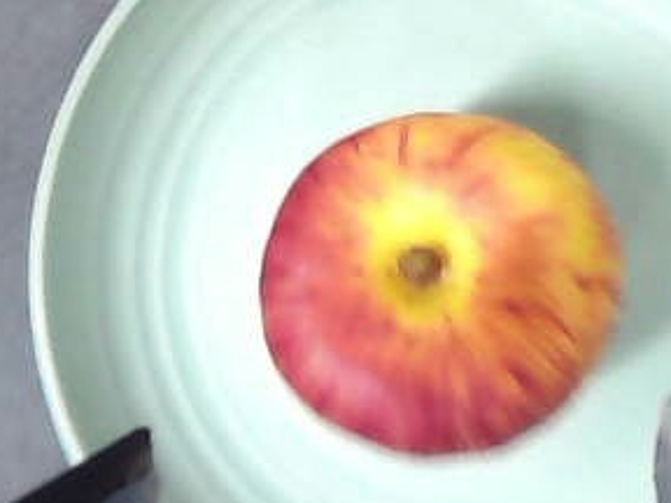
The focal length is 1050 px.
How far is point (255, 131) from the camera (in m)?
0.252
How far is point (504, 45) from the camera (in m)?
0.245
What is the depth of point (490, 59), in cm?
24.6
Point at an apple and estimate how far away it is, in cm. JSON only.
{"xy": [439, 264], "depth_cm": 18.6}
